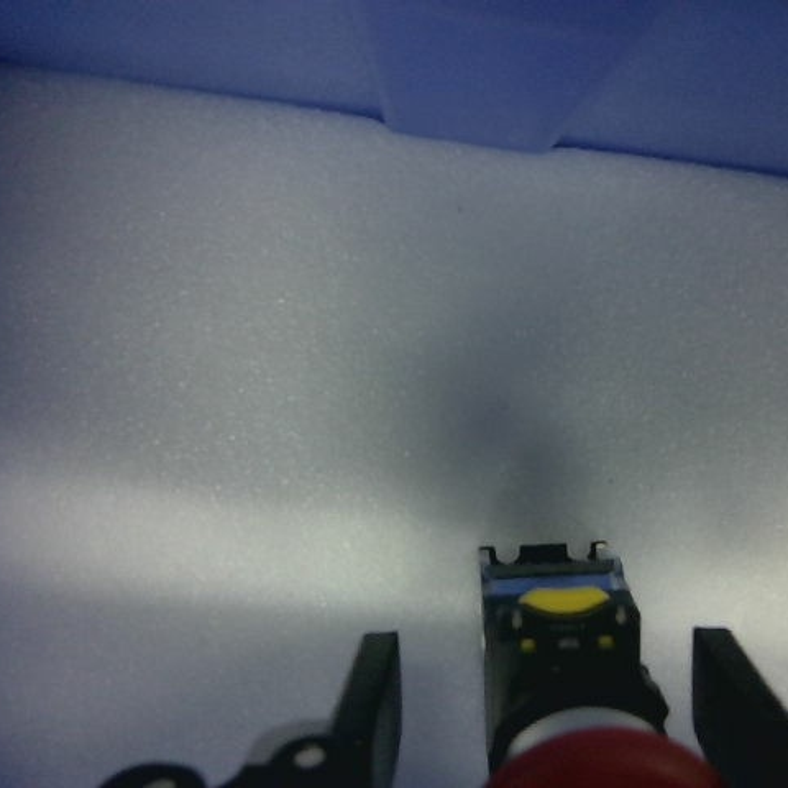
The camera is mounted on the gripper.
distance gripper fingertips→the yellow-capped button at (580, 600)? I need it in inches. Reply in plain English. The gap between the jaw tips and the yellow-capped button at (580, 600) is about 1.3 in.
